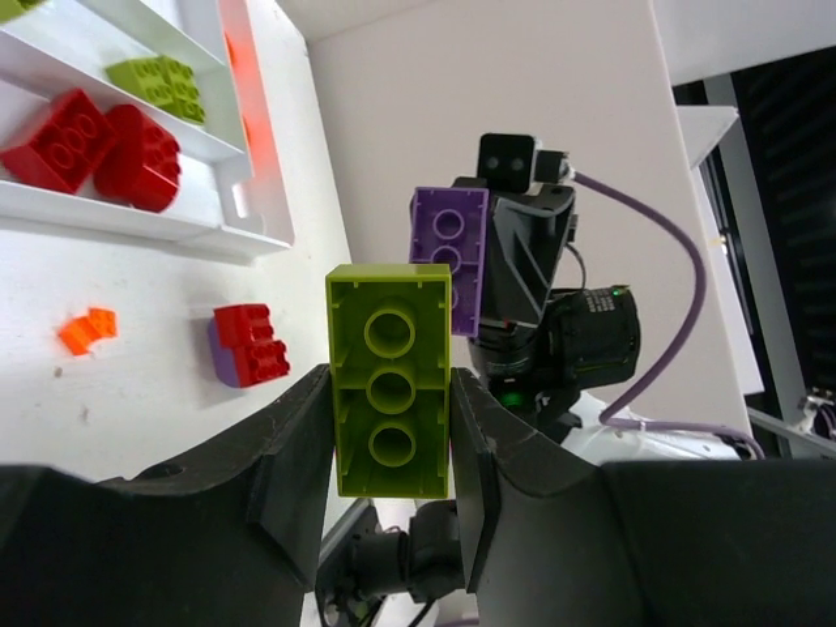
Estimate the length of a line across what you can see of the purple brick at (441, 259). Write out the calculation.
Actual span ≈ 3.3 cm
Opposite edges: (410, 257), (483, 263)
Span in the image = √((483 − 410)² + (263 − 257)²) = 73 px
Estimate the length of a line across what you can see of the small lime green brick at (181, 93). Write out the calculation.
Actual span ≈ 4.4 cm
Opposite edges: (180, 63), (183, 118)
Span in the image = √((183 − 180)² + (118 − 63)²) = 55 px
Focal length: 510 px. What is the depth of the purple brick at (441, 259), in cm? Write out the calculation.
Distance from the camera = focal length × actual span ÷ span in the image = 510 × 3.3 ÷ 73 = 23.1 cm
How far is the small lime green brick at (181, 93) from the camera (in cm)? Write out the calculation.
Distance from the camera = focal length × actual span ÷ span in the image = 510 × 4.4 ÷ 55 = 40.8 cm
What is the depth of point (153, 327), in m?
0.344
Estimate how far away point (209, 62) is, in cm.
43.5
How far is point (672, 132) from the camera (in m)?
0.771
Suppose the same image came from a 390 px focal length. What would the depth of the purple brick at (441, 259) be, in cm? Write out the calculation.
Distance from the camera = focal length × actual span ÷ span in the image = 390 × 3.3 ÷ 73 = 17.6 cm
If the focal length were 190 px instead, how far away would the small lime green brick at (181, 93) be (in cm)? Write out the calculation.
Distance from the camera = focal length × actual span ÷ span in the image = 190 × 4.4 ÷ 55 = 15.2 cm
